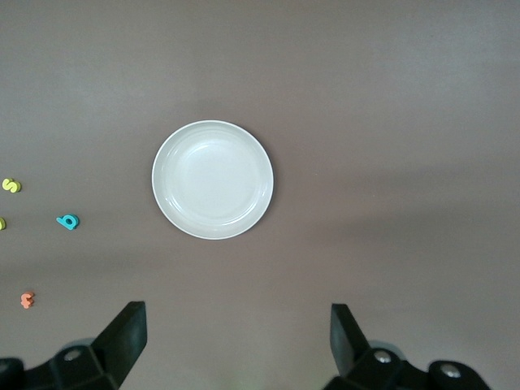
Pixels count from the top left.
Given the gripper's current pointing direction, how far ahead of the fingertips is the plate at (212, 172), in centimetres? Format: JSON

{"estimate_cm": 37.9}

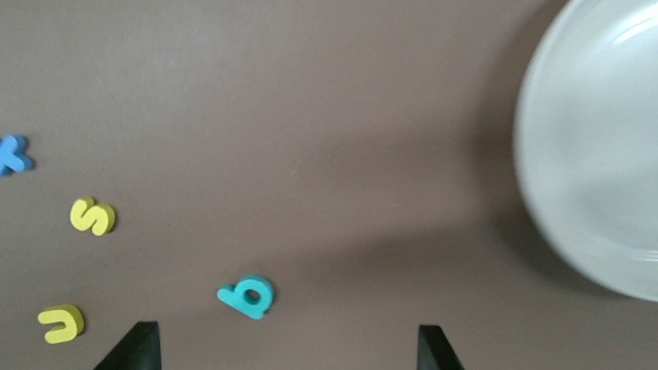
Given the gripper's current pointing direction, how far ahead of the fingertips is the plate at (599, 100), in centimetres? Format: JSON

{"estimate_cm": 9.0}

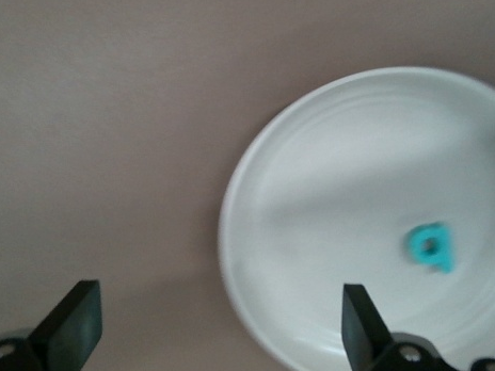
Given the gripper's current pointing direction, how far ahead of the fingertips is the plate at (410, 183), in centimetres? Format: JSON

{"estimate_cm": 9.0}

